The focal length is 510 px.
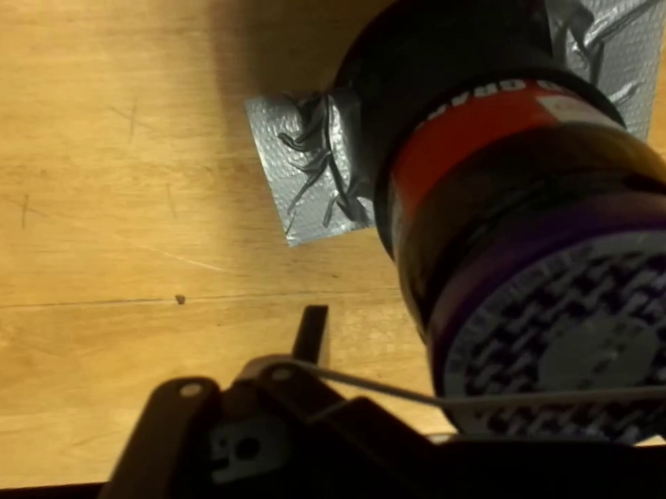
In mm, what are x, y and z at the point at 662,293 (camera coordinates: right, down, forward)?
(60, 8, 88)

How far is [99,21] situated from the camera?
7.35 inches

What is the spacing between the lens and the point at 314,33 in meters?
0.19

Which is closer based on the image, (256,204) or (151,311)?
(256,204)

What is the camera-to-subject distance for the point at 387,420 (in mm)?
91

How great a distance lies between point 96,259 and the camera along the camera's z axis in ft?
0.80

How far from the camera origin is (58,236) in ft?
0.77

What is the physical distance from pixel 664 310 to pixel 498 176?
40 mm

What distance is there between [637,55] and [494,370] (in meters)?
0.16

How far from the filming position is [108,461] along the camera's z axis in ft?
1.06

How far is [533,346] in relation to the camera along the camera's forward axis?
0.313 ft

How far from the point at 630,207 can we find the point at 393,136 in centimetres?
7.2

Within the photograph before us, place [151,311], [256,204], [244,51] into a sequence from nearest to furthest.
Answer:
[244,51]
[256,204]
[151,311]

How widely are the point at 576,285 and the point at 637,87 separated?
0.508ft

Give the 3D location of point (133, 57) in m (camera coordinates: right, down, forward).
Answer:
(-0.073, -0.071, 0.193)

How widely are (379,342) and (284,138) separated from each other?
124 mm

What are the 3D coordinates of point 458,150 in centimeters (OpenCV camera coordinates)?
(2.9, -2.3, 11.6)

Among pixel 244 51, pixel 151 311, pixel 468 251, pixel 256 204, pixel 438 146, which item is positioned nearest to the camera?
pixel 468 251

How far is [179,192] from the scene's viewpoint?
0.735ft

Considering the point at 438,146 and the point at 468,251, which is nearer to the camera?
the point at 468,251

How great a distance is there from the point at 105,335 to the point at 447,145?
8.55 inches

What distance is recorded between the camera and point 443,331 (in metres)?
0.10

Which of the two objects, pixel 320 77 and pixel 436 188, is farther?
pixel 320 77
